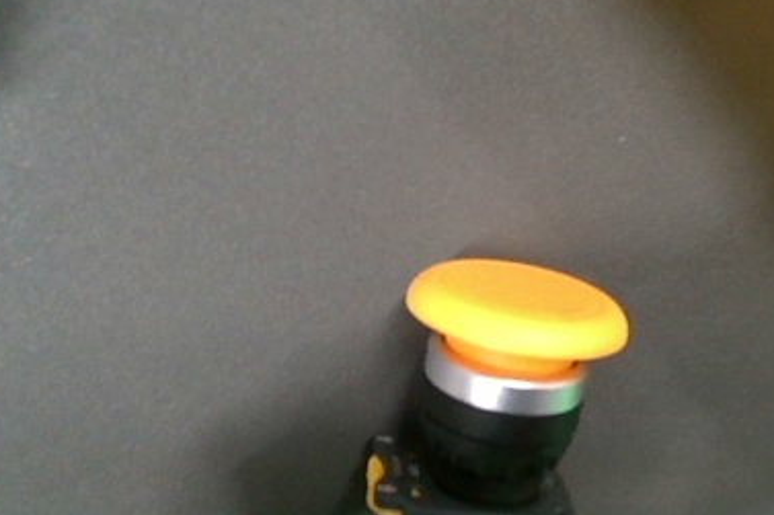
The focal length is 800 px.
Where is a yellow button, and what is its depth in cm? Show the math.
Pixel: (516, 319)
Opposite edges: (406, 297), (625, 341)
Size in the image = √((625 - 406)² + (341 - 297)²) = 223 px
Physical size ≈ 3.7 cm
Distance = focal length · physical size / size in the image = 800 · 3.7 / 223 = 13.3 cm
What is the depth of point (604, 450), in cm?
16.9
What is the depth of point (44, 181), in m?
0.143
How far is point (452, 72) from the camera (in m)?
0.147
